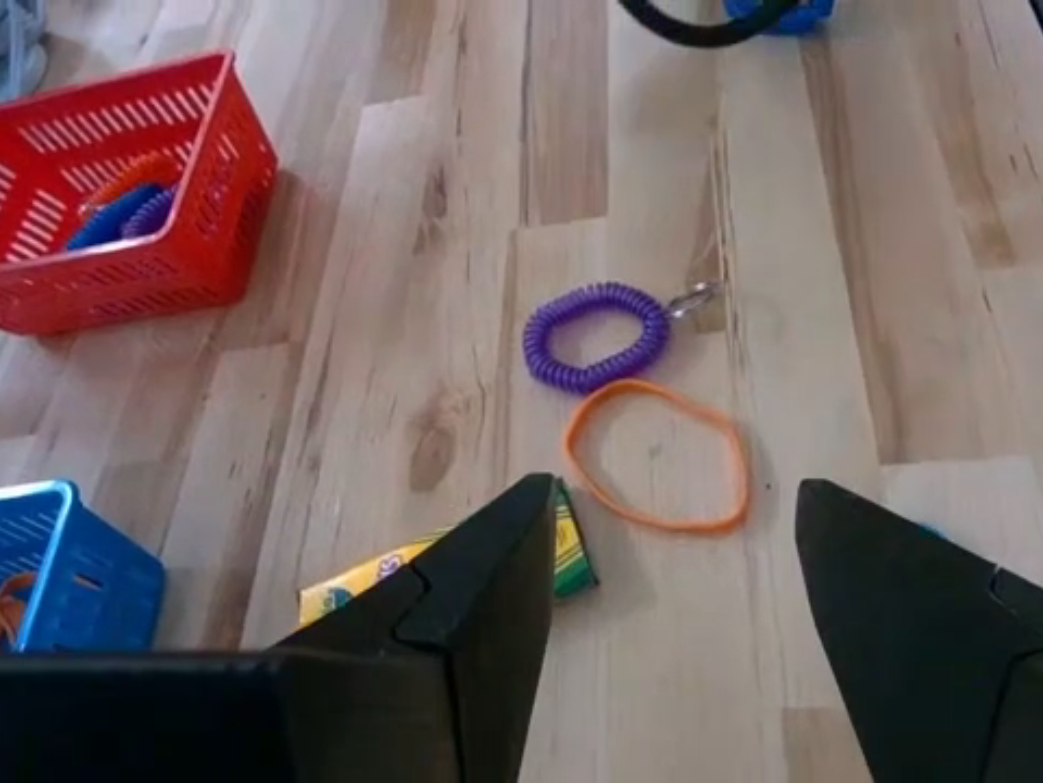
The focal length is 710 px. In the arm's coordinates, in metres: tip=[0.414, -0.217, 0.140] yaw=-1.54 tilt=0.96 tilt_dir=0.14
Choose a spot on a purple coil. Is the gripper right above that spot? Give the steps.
Purple coil: at (598, 296)
Going straight down, the gripper lands at: (708, 688)
Offset right in the image ~ -0.031 m
Offset up in the image ~ 0.140 m
Image right, in the arm's axes = (cos(yaw), sin(yaw)) = (cos(-1.54), sin(-1.54)) = (0.031, -1.000)
Image up, in the arm's axes = (-sin(yaw), cos(yaw)) = (1.000, 0.031)
Move = offset right * image right + offset up * image up = -0.031 * (0.031, -1.000) + 0.140 * (1.000, 0.031) = (0.139, 0.035) m
Goal = tip + move = (0.414, -0.217) + (0.139, 0.035) = (0.553, -0.182) m
Distance to move = sqrt(0.139**2 + 0.035**2) = 0.143 m
Lined up (within 0.02 m)? 0.143 >= 0.02, so no
